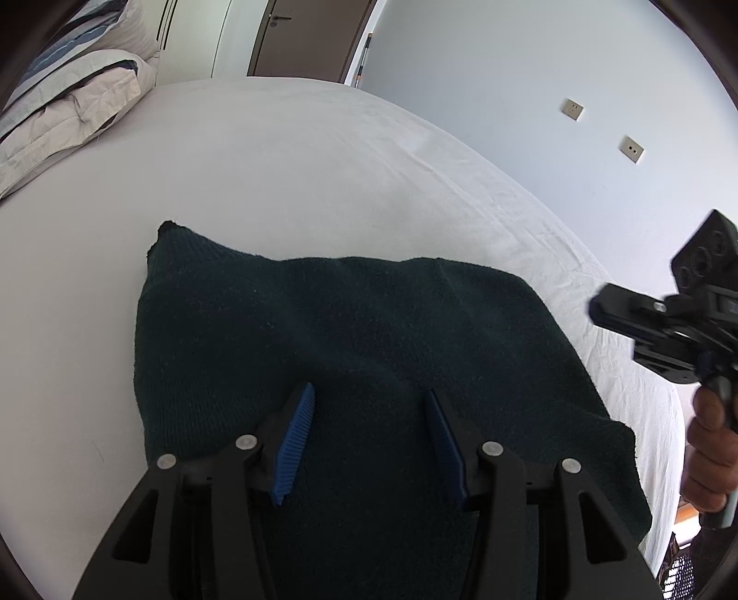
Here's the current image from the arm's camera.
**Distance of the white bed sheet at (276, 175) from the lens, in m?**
0.251 metres or so.

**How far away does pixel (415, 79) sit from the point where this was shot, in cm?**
It's about 139.6 centimetres away.

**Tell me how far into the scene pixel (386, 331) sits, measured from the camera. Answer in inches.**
Looks like 5.8 inches.

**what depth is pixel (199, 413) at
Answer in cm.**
Depth: 9.5 centimetres.

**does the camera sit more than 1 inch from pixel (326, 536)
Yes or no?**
Yes

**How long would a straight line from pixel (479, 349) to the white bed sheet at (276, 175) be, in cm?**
That's roughly 24.8 centimetres.

